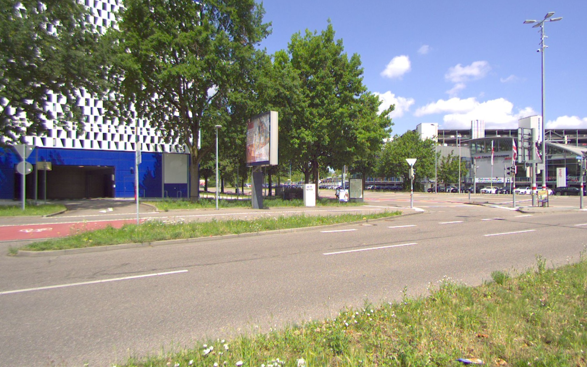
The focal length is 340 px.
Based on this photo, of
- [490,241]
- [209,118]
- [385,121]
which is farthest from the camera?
[385,121]

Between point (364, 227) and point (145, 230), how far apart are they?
7.16 metres

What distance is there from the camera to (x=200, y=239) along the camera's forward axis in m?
9.67

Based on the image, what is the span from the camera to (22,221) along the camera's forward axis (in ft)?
45.8

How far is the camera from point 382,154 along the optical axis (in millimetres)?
70678

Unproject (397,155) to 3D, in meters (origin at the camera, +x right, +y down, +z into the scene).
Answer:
(21.13, -5.47, 69.04)

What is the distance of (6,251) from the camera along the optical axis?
27.7ft

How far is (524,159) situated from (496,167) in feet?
174

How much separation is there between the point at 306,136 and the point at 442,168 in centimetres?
4465

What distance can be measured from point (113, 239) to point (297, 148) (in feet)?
75.7

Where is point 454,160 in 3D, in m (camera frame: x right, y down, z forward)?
(30.69, -4.16, 64.60)

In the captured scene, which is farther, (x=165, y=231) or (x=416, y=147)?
(x=416, y=147)

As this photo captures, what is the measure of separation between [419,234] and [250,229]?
5.24 meters

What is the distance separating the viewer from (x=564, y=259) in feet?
20.9

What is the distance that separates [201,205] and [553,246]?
16273 mm

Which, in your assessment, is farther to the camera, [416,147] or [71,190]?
[416,147]

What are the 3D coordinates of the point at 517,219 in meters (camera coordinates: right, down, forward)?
(9.85, 1.50, 14.80)

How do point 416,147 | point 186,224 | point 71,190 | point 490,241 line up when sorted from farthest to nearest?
point 416,147 → point 71,190 → point 186,224 → point 490,241

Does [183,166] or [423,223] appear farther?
[183,166]

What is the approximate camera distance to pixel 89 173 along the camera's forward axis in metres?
41.1

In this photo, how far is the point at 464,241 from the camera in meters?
8.87

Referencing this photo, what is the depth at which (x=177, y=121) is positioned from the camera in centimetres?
2911

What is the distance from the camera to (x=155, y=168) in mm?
36520
